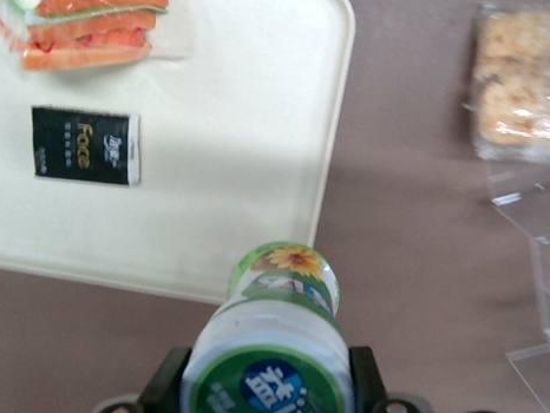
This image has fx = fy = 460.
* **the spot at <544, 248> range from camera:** 0.374 m
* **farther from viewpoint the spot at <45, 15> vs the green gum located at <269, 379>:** The spot at <45, 15>
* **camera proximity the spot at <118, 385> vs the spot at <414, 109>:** The spot at <414, 109>
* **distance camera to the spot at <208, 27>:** 0.342 m
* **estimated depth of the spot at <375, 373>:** 0.123 m
